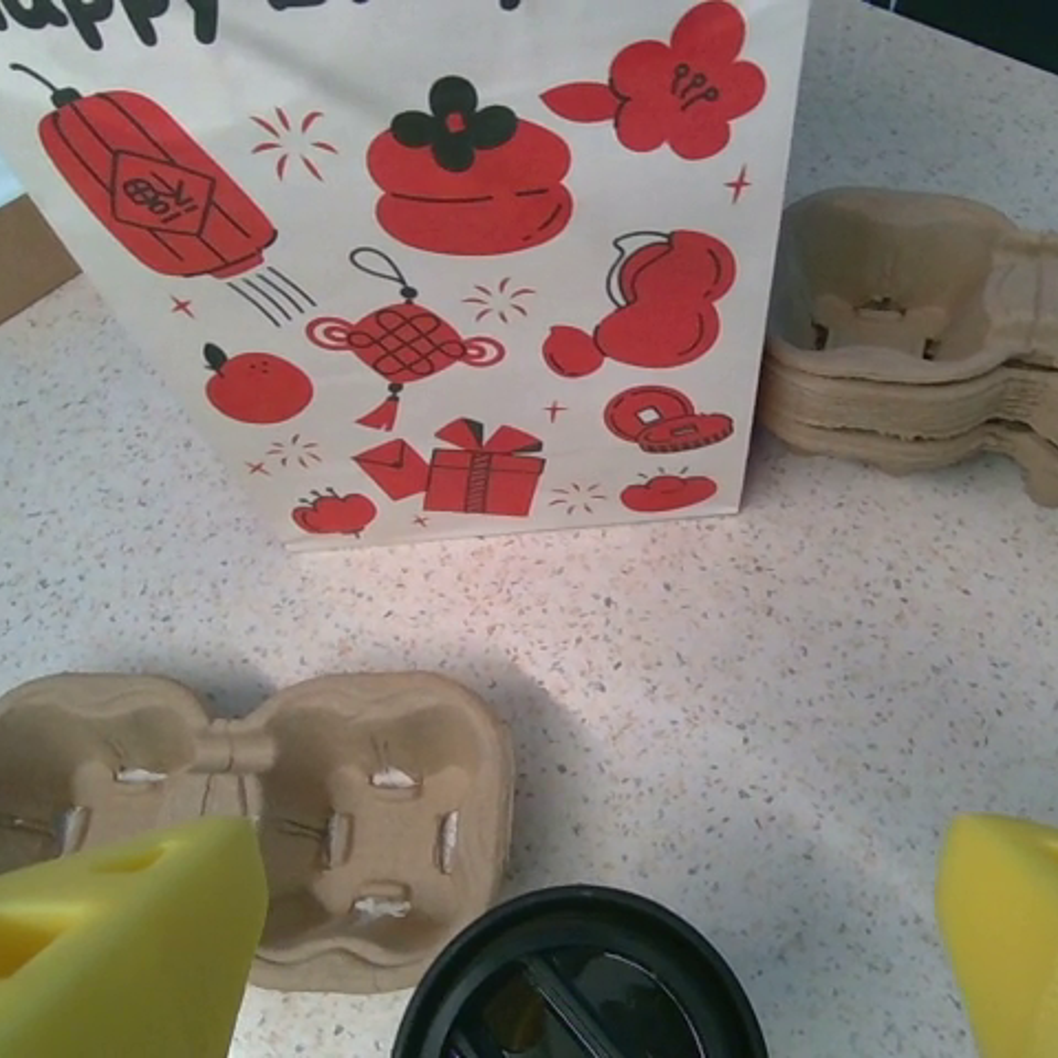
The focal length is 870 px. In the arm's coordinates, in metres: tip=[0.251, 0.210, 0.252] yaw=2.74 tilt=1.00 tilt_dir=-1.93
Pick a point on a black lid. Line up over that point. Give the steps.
Black lid: at (574, 970)
Going straight down, the gripper lands at: (630, 962)
Offset right in the picture ≈ -0.013 m
Offset up in the picture ≈ -0.001 m
Picture right, in the arm's axes = (cos(yaw), sin(yaw)) = (cos(2.74), sin(2.74)) = (-0.920, 0.391)
Picture up, in the arm's axes = (-sin(yaw), cos(yaw)) = (-0.391, -0.920)
Move = offset right × picture right + offset up × picture up = -0.013 × (-0.920, 0.391) + (-0.001) × (-0.391, -0.920) = (0.012, -0.004) m
Goal = tip + move = (0.251, 0.210) + (0.012, -0.004) = (0.263, 0.206) m
Length of the move = √(0.012² + (-0.004)²) = 0.013 m
Lined up before moving (within 0.02 m)? 0.013 < 0.02, so yes
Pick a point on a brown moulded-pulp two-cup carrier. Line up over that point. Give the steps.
Brown moulded-pulp two-cup carrier: at (373, 781)
Going straight down, the gripper lands at: (630, 962)
Offset right in the picture ≈ -0.103 m
Offset up in the picture ≈ 0.077 m
Picture right, in the arm's axes = (cos(yaw), sin(yaw)) = (cos(2.74), sin(2.74)) = (-0.920, 0.391)
Picture up, in the arm's axes = (-sin(yaw), cos(yaw)) = (-0.391, -0.920)
Move = offset right × picture right + offset up × picture up = -0.103 × (-0.920, 0.391) + 0.077 × (-0.391, -0.920) = (0.065, -0.111) m
Goal = tip + move = (0.251, 0.210) + (0.065, -0.111) = (0.316, 0.099) m
Length of the move = √(0.065² + (-0.111)²) = 0.129 m
Lined up before moving (within 0.02 m)? 0.129 ≥ 0.02, so no
